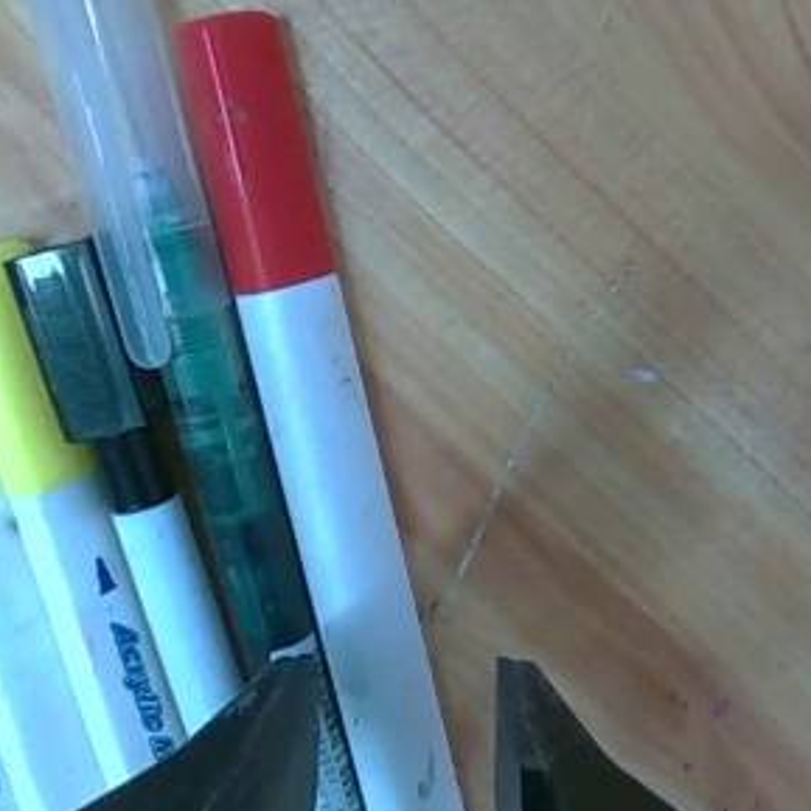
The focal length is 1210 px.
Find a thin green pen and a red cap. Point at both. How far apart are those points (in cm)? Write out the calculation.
Thin green pen: pixel (94, 7), depth ≈ 13.4 cm
Red cap: pixel (242, 105), depth ≈ 13.6 cm
Gap across the image ≈ 1.9 cm
Depth gap = 13.6 - 13.4 = 0.2 cm
Total distance = √(gap across the image² + depth gap²) = √(1.9² + 0.2²) = 1.9 cm
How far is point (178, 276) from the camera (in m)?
0.141
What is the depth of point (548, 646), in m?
0.162
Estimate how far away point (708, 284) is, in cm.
14.4
